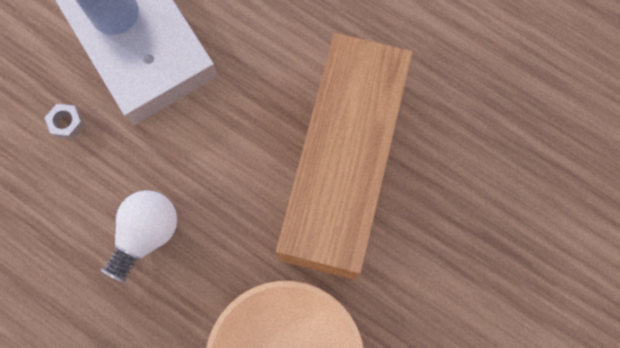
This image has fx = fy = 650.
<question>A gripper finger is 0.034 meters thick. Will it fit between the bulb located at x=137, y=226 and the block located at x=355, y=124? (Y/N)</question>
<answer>Y</answer>
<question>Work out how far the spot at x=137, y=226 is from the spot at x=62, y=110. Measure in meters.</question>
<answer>0.099 meters</answer>
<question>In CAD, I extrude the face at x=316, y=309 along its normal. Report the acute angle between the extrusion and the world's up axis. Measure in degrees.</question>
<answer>37°</answer>
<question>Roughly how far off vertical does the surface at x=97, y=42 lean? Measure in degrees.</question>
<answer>90°</answer>
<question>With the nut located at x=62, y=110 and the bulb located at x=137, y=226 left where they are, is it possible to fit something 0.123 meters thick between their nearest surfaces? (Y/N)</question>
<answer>N</answer>
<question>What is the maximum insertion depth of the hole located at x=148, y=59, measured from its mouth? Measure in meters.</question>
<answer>0.006 meters</answer>
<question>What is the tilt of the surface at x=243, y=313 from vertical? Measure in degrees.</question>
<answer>48°</answer>
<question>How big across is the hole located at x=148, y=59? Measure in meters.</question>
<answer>0.007 meters</answer>
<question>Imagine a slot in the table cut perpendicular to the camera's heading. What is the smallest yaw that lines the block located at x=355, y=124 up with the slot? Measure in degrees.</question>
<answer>76°</answer>
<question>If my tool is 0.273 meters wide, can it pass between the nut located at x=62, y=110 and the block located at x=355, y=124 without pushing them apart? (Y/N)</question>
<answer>N</answer>
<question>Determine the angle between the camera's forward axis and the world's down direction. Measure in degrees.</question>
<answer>13°</answer>
